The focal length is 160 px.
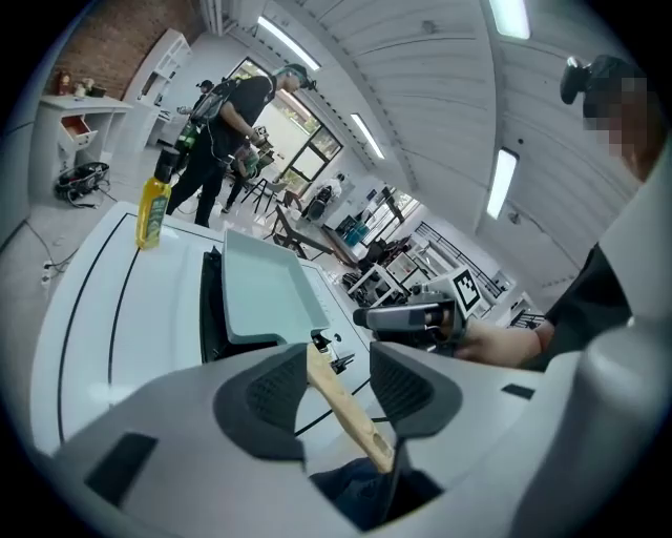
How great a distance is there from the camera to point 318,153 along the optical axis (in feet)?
12.522

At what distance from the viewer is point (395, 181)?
150.86 inches

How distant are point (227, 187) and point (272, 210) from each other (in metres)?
1.033

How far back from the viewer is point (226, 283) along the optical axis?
171 millimetres

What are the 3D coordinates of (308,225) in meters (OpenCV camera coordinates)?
(-0.336, -0.513, 1.815)

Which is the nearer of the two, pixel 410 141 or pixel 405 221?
pixel 410 141

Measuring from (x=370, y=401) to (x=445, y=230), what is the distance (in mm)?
5721

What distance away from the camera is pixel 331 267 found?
3.276m

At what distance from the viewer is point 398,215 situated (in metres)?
4.417

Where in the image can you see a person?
[236,117]

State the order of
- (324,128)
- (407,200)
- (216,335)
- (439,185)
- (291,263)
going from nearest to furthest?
(216,335), (291,263), (439,185), (324,128), (407,200)

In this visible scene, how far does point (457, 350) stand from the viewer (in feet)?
0.616

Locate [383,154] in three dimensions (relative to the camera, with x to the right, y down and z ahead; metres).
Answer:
(0.999, -2.417, 2.864)

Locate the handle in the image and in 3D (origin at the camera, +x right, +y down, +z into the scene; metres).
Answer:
[347, 405], at (0.010, 0.128, 0.121)

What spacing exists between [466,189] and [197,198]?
4.183 meters

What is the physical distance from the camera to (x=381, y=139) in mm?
2651

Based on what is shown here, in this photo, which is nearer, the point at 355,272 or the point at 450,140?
the point at 450,140

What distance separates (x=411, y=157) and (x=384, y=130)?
0.822 metres

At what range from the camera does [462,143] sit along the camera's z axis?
1.423 m
